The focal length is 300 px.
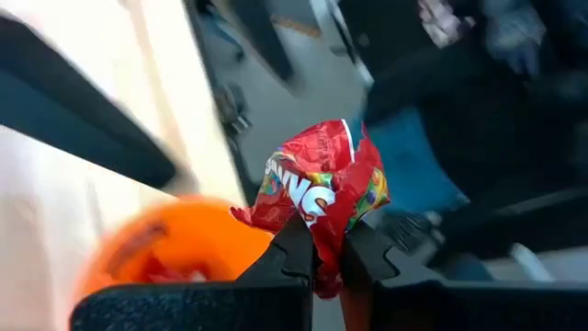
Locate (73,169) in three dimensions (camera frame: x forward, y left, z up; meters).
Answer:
(0.339, 0.257, -0.001)

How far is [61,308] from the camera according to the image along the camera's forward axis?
28.8 centimetres

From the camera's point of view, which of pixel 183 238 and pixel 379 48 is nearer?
pixel 183 238

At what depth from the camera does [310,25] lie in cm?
229.1

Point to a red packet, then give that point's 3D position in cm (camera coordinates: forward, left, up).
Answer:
(320, 188), at (8.2, -0.6, -0.5)

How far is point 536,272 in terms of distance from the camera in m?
1.169

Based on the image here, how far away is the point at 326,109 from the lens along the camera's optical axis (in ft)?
6.550

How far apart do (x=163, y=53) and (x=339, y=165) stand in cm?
48.0

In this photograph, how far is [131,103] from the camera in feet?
1.340

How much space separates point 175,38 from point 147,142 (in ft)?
1.600

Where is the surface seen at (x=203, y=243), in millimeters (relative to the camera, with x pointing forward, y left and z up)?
(322, 101, -81)

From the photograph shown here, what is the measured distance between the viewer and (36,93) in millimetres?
63

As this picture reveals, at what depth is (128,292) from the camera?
1.36 inches

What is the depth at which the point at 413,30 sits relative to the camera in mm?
2070

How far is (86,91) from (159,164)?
0.103 feet

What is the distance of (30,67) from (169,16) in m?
0.517

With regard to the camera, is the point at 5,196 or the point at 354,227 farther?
the point at 5,196
